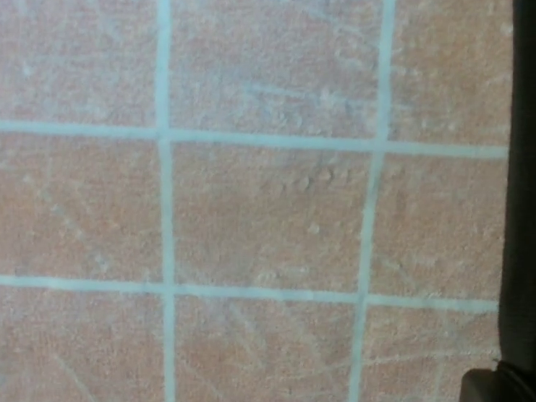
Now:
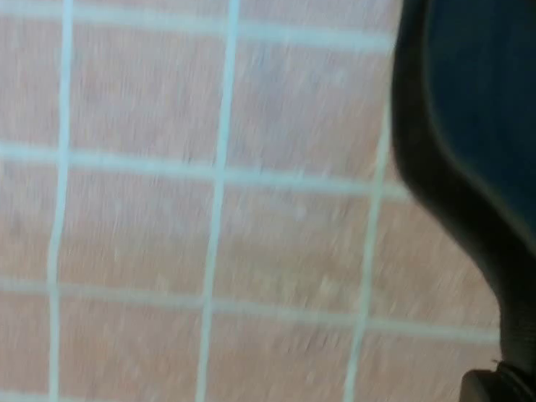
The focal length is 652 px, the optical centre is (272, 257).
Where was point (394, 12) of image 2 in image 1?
out of view
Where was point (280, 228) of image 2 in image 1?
[254, 13]
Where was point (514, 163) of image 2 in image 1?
out of view
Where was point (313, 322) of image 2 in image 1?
[307, 148]
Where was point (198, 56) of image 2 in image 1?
out of view
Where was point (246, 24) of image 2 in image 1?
out of view
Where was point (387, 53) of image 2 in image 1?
out of view
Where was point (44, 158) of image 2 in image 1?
out of view
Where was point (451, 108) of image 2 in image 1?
out of view
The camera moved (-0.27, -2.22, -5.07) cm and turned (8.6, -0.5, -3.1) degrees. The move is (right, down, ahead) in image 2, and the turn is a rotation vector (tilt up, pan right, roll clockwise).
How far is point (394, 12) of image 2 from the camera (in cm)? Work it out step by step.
In image 1: out of view, so can't triangulate
Depth by eye ≈ 18.6 cm
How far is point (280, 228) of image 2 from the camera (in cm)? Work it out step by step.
In image 1: (254, 13)
Lens distortion: small
With the camera's turn undone = (254, 13) rotated by (-8.6, 0.5, 3.1) degrees = (270, 119)
Disparity in y = 119 − 228 = -109 px
Pixels from centre = 119 − 257 = -138 px
Depth = (focal length × move down − pixels from centre × move ahead) ÷ disparity = (652 × (-2.22) − (-138) × (-5.07)) ÷ (-109) = (-1447.44 − 699.66) ÷ (-109) = -2147.1 ÷ (-109) = 19.7 cm
